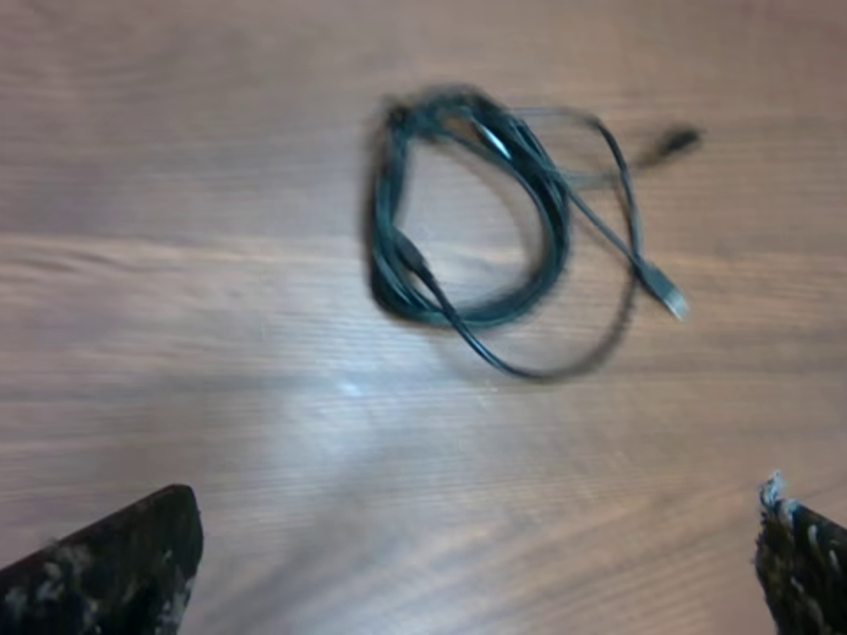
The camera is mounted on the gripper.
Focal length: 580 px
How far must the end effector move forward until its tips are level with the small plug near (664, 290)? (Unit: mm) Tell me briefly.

Estimated 285 mm.

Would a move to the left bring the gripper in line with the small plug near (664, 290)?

no

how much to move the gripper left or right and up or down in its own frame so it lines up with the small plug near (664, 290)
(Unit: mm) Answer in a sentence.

Shift 120 mm right and 80 mm down.

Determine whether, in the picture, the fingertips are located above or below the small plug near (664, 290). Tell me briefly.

The fingertips appear below the small plug near (664, 290) in the picture.

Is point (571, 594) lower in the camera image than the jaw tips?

Yes.

